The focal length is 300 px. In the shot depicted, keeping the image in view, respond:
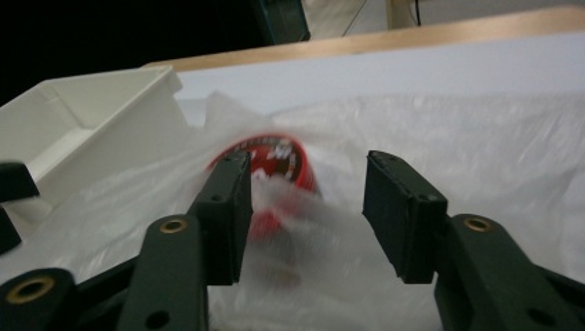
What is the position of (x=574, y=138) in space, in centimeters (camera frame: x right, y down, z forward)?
(18.5, -1.7, 19.5)

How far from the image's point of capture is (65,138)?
1.548 ft

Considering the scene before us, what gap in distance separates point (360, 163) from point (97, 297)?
202 millimetres

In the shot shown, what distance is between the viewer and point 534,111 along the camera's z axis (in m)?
0.22

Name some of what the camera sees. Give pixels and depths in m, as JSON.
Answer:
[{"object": "can", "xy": [276, 156], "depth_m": 0.162}, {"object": "tray", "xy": [88, 109], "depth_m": 0.446}]

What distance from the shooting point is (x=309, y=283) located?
174 mm

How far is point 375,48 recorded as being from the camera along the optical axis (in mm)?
418

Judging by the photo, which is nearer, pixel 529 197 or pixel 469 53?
pixel 529 197

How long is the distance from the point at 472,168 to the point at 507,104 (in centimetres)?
7.8

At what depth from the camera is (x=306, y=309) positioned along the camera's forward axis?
0.551 feet

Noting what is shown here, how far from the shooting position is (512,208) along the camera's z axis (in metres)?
0.17

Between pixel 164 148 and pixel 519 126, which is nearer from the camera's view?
pixel 519 126

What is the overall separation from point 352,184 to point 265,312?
0.350 ft

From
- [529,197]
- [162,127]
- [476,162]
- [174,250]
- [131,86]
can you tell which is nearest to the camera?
[174,250]

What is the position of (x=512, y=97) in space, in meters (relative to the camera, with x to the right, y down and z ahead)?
(0.179, -0.055, 0.241)

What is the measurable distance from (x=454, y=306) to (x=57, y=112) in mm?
579

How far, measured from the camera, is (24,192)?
0.17 meters

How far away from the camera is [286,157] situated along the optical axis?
0.16 metres
